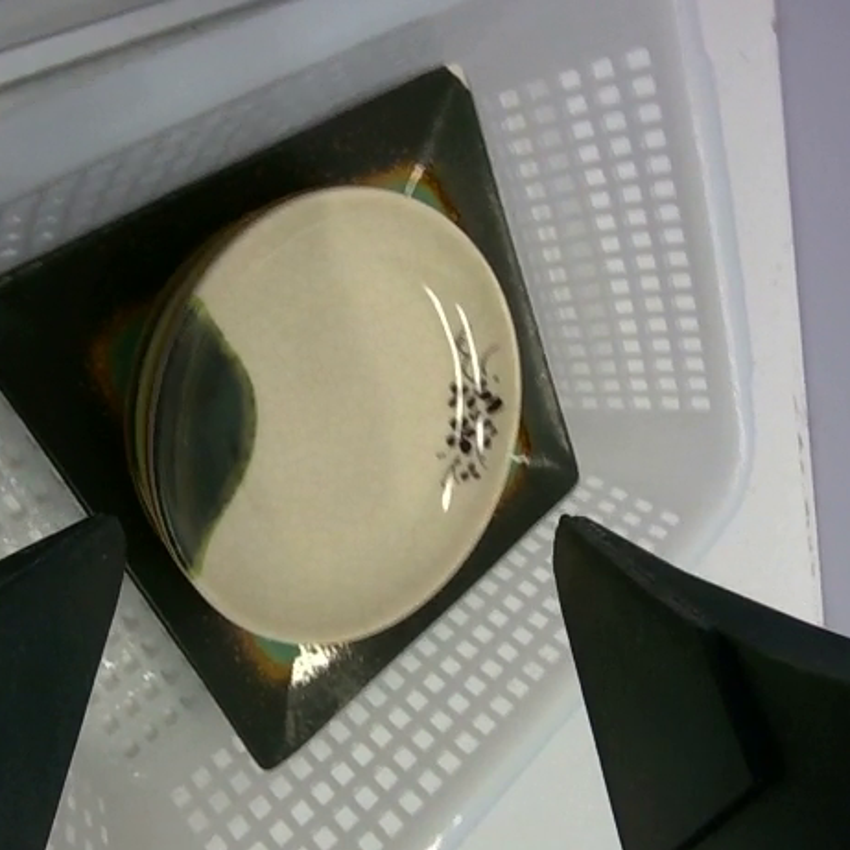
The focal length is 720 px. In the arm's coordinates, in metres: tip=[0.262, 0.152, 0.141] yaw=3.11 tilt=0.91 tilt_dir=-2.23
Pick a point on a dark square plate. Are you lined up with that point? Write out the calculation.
Dark square plate: pixel (47, 332)
Going straight down, the gripper lands at: (188, 471)
Offset right in the picture: about -0.028 m
Offset up in the picture: about 0.040 m
Picture right, in the arm's axes = (cos(yaw), sin(yaw)) = (cos(3.11), sin(3.11)) = (-1.000, 0.032)
Picture up, in the arm's axes = (-sin(yaw), cos(yaw)) = (-0.032, -1.000)
Move = offset right * picture right + offset up * picture up = -0.028 * (-1.000, 0.032) + 0.040 * (-0.032, -1.000) = (0.027, -0.041) m
Target = tip + move = (0.262, 0.152) + (0.027, -0.041) = (0.289, 0.111) m
Length of the move = sqrt(0.027^2 + (-0.041)^2) = 0.049 m
Lined up (within 0.02 m)? 0.049 >= 0.02, so no
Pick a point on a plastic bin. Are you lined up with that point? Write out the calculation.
Plastic bin: pixel (637, 240)
Going straight down, the gripper lands at: (188, 471)
Offset right in the picture: about 0.202 m
Offset up in the picture: about 0.073 m
Picture right, in the arm's axes = (cos(yaw), sin(yaw)) = (cos(3.11), sin(3.11)) = (-1.000, 0.032)
Picture up, in the arm's axes = (-sin(yaw), cos(yaw)) = (-0.032, -1.000)
Move = offset right * picture right + offset up * picture up = 0.202 * (-1.000, 0.032) + 0.073 * (-0.032, -1.000) = (-0.204, -0.067) m
Target = tip + move = (0.262, 0.152) + (-0.204, -0.067) = (0.058, 0.085) m
Length of the move = sqrt((-0.204)^2 + (-0.067)^2) = 0.215 m
Lined up (within 0.02 m)? 0.215 >= 0.02, so no
